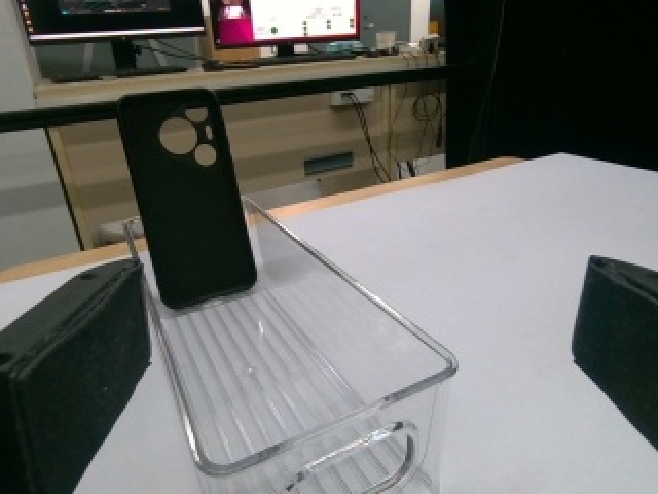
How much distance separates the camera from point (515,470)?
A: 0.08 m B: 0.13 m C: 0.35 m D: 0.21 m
D

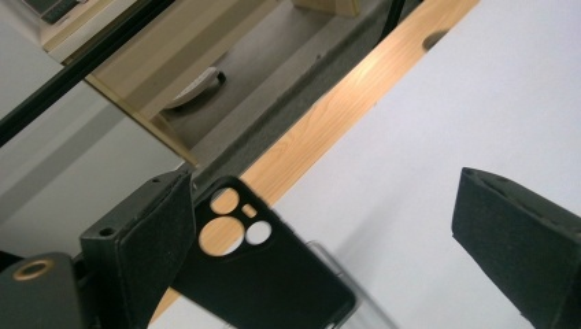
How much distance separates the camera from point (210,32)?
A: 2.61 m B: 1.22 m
B

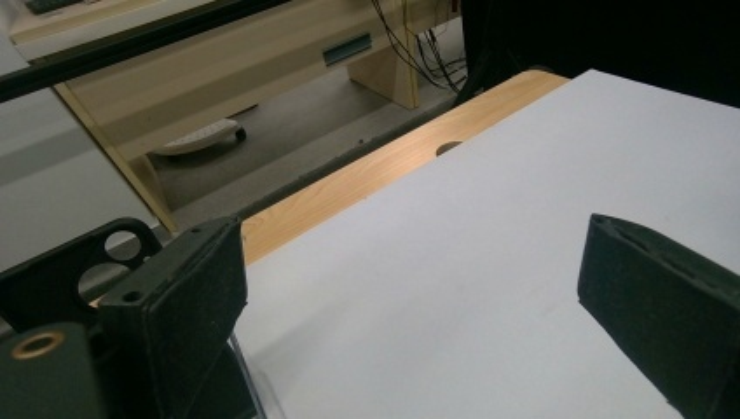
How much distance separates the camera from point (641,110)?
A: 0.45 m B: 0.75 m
A

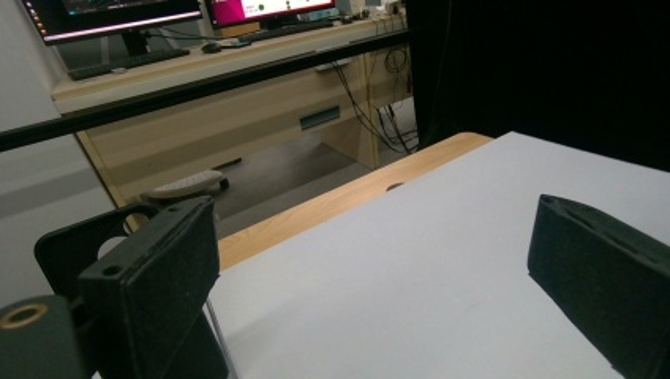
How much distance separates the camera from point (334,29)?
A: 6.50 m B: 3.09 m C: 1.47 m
C

